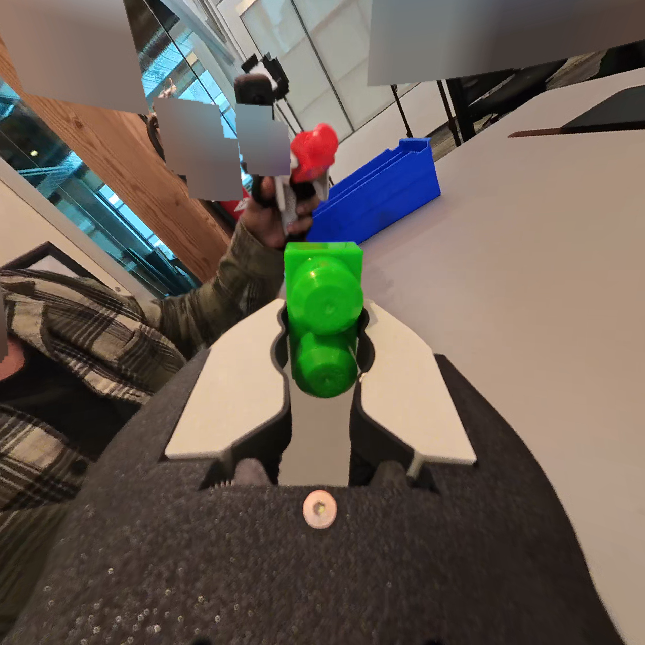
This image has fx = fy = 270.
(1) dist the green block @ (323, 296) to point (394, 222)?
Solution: Roughly 540 mm.
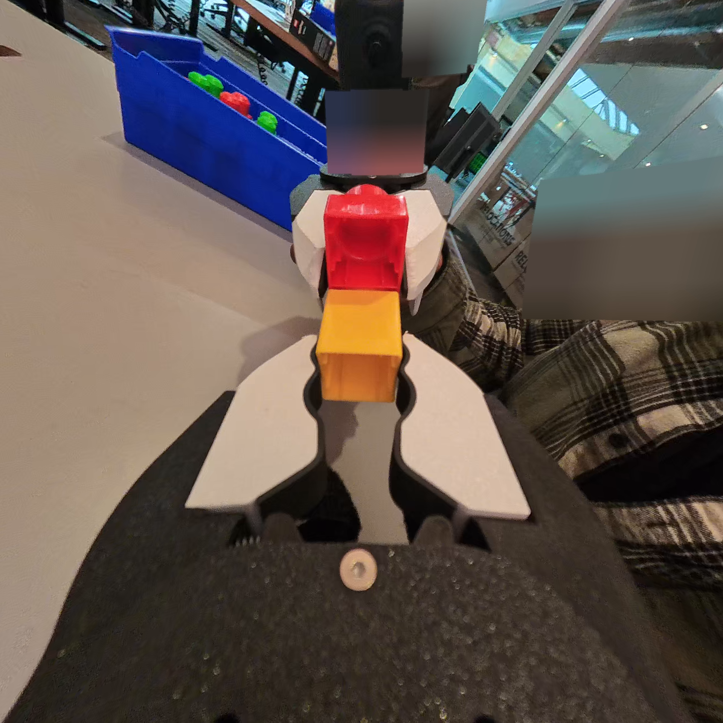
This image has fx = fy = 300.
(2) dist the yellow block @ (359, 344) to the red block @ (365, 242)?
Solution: Roughly 40 mm.
